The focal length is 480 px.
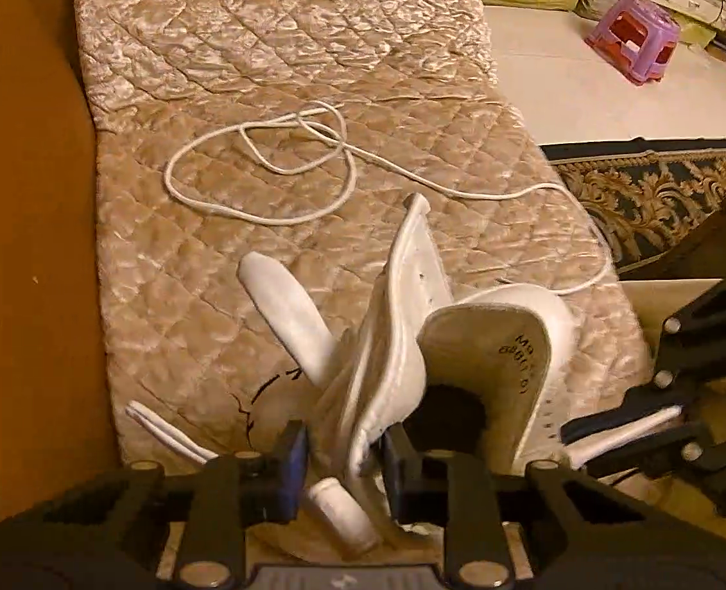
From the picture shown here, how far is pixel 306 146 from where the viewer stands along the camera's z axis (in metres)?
0.471

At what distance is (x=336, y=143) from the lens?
0.477 metres

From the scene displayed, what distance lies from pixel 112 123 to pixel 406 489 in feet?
1.701

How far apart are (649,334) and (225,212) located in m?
0.462

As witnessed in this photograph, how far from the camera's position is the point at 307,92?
1.693ft

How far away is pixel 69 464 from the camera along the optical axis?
246 mm

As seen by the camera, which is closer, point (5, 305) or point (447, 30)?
point (5, 305)

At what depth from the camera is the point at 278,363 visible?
361 millimetres

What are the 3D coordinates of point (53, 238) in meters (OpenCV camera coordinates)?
(-0.241, -0.048, 0.315)

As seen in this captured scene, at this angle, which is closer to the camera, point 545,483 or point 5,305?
point 545,483

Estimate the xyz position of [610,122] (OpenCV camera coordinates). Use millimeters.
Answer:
(802, -564, 1323)

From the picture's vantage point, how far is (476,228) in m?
0.455

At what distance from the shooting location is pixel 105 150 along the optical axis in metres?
0.438

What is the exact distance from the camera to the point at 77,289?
0.328m

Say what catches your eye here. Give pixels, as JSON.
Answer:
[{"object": "white boot", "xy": [406, 362]}, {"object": "lace", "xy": [264, 162]}]

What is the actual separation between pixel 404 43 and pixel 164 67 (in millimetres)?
300

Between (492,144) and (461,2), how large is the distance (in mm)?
240

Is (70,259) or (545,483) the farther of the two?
(70,259)
